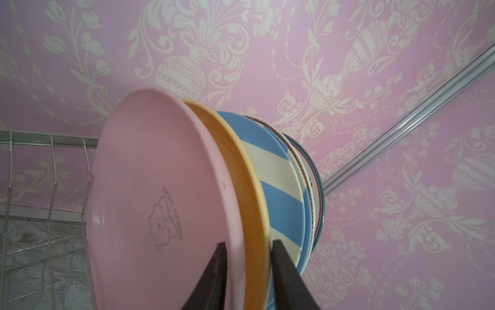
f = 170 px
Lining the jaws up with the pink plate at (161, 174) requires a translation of 0.067 metres to the left and 0.011 metres up.
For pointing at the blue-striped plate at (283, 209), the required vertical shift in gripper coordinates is down.
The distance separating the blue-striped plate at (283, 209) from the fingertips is 0.079 metres.
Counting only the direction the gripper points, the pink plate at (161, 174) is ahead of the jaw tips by 0.053 metres.
